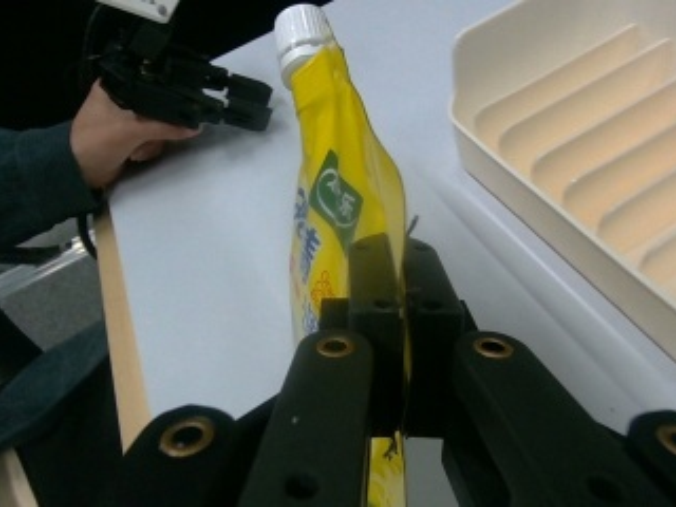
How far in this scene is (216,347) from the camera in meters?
0.312

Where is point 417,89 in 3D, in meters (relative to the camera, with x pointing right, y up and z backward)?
(0.072, 0.149, -0.416)

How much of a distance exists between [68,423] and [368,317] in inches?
14.84

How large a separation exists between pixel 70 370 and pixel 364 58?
0.404 m

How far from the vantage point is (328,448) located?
0.176 ft

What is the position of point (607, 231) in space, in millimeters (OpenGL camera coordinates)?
(138, 11, -233)

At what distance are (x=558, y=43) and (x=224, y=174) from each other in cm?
28.4

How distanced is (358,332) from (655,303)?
197mm

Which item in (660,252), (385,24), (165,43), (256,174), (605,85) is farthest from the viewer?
(385,24)

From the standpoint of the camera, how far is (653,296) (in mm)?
212

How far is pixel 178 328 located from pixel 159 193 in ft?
0.509

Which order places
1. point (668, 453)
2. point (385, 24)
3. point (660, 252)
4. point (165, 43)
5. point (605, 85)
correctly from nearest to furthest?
point (668, 453) < point (660, 252) < point (605, 85) < point (165, 43) < point (385, 24)

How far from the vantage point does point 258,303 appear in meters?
0.324

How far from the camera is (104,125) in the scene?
39.1 cm

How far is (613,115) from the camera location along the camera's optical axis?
0.849ft

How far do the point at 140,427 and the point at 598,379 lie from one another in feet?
0.910

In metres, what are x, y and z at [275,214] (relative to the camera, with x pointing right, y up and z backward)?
(-0.050, 0.031, -0.370)

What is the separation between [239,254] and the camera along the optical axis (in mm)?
355

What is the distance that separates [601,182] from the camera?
0.809ft

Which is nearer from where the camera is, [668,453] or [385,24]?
[668,453]

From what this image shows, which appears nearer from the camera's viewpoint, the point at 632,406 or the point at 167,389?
the point at 632,406

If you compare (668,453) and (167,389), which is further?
(167,389)

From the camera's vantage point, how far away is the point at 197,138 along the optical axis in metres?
0.460
